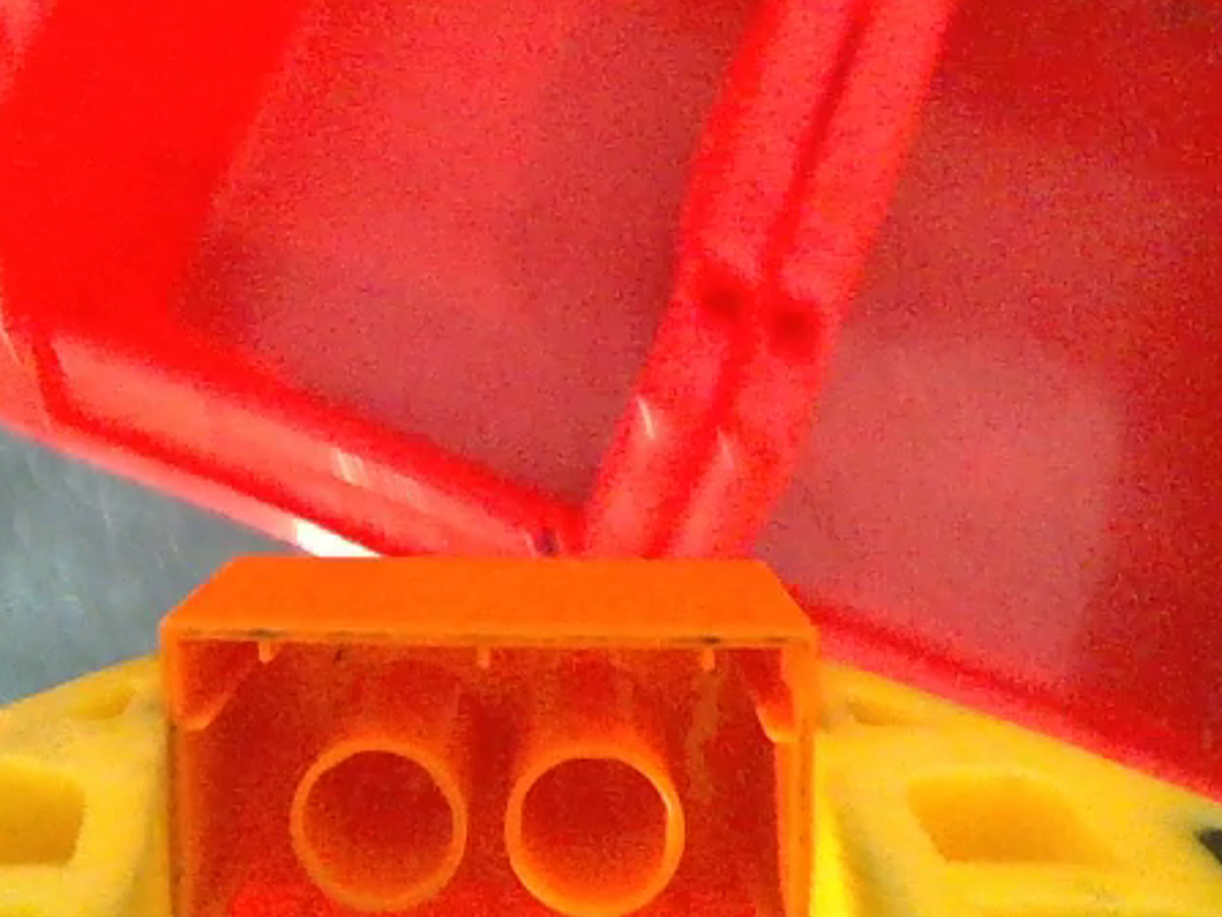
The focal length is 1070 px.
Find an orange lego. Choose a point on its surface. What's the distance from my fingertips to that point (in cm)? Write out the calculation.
Where the fingertips would meet: pixel (509, 714), depth ≈ 9.3 cm
Orange lego: pixel (489, 746), depth ≈ 8.5 cm
Ahead = object depth − fingertip depth = 8.5 − 9.3 = -0.8 cm
Right of the fingertips ≈ -0.2 cm
Down from the fingertips ≈ -0.1 cm
Distance = √(ahead² + right² + down²) = √((-0.8)² + (-0.2)² + (-0.1)²) = 0.8 cm
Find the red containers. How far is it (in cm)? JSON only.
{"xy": [443, 132], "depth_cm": 22.7}
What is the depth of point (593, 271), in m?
0.219
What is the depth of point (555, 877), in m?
0.080
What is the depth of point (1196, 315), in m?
0.208
